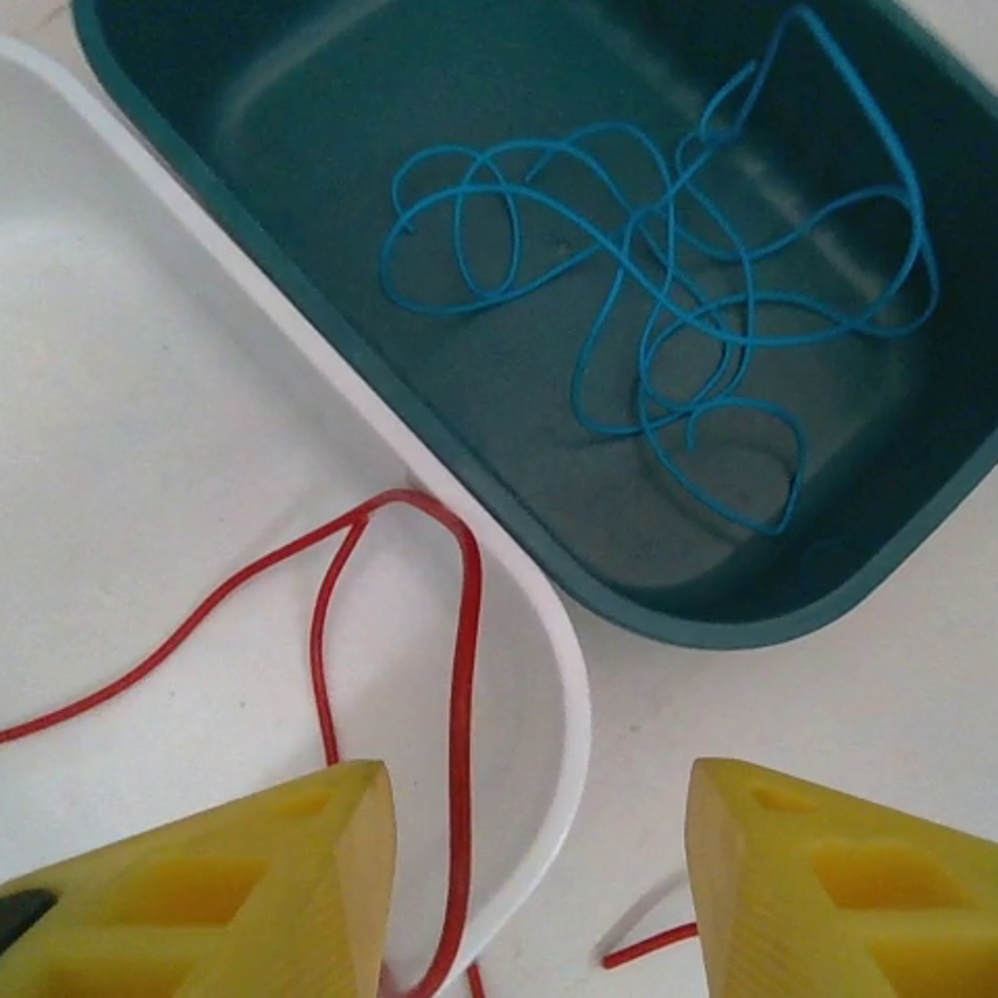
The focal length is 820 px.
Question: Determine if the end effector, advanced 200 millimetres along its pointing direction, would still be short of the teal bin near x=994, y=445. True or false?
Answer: False

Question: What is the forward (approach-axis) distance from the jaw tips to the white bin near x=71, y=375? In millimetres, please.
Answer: 154 millimetres

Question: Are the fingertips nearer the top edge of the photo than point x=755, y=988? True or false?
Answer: True

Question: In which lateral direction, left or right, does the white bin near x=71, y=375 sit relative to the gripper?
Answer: Left

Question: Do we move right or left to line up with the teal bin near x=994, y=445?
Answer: Right

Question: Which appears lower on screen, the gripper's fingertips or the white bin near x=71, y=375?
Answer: The gripper's fingertips

